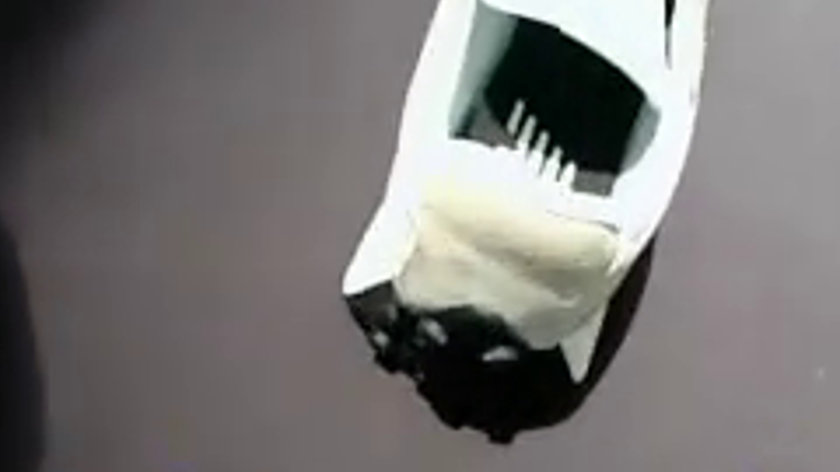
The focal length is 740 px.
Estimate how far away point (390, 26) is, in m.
0.320
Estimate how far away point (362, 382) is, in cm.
26.5
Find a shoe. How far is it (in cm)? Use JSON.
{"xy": [554, 78], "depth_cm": 26.9}
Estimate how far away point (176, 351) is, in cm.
26.0
